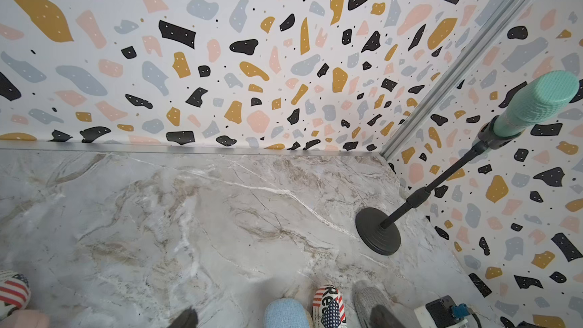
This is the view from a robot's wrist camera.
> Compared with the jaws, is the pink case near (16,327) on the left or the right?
For the pink case, it's left.
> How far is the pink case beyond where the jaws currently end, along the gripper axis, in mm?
Around 69 mm to go.
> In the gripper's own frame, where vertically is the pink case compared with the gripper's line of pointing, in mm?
Moving 108 mm down aligns it.
